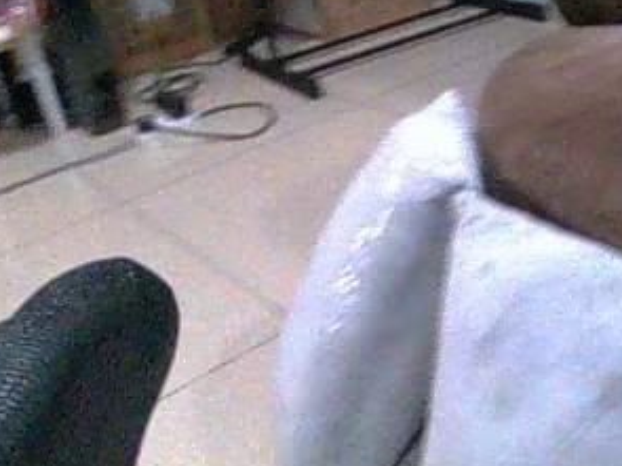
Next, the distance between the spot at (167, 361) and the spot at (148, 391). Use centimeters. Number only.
0.7
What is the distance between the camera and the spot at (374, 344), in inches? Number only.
28.7
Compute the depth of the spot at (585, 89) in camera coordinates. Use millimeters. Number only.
681
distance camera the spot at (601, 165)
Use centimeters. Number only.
60.3
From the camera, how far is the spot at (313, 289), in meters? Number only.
0.805
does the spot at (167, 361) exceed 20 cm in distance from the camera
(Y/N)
N
